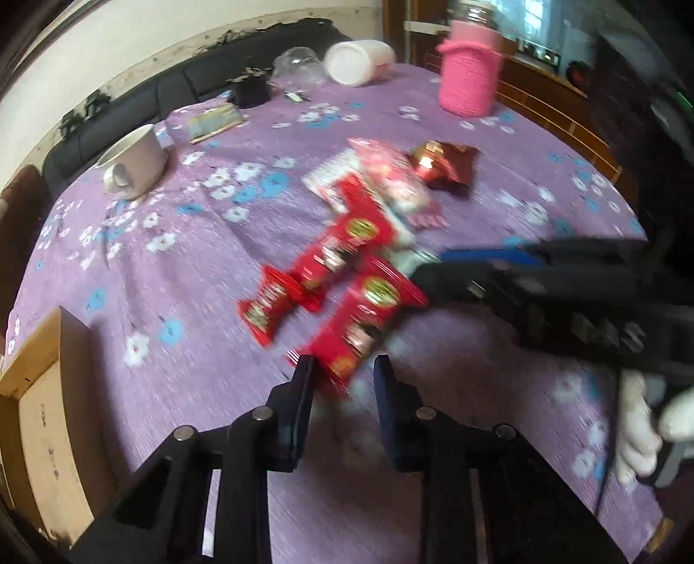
- pixel of the purple flowered tablecloth: (174,269)
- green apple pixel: Green apple not visible
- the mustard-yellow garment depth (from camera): Not in frame
- nearer the camera, the white mug or the point at (286,424): The point at (286,424)
- small black pot position in the image: (252,89)
- distance the point at (286,295) to the point at (500,122): 36.0 cm
